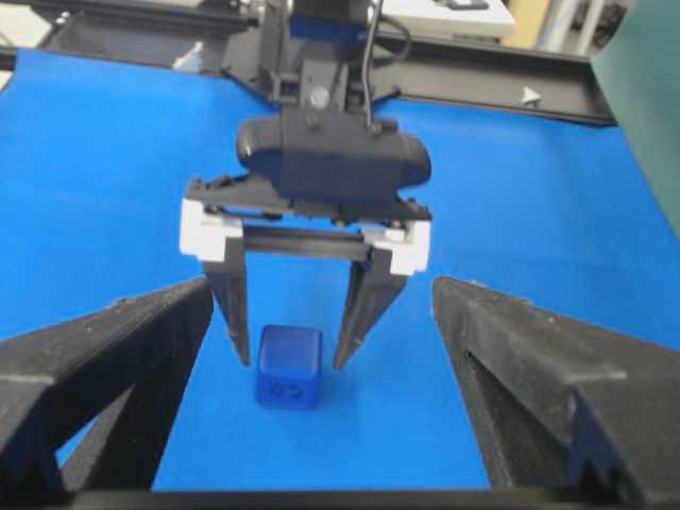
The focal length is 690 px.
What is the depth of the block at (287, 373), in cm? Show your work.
True span ≈ 5.3 cm
Endpoints: (285, 407), (292, 326)
Span in pixels = √((292 − 285)² + (407 − 326)²) = 81 px
Depth = focal length × true span / span in pixels = 690 × 5.3 / 81 = 45.1 cm
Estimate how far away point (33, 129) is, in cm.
64.5
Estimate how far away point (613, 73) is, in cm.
85.4
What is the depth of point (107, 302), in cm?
50.1
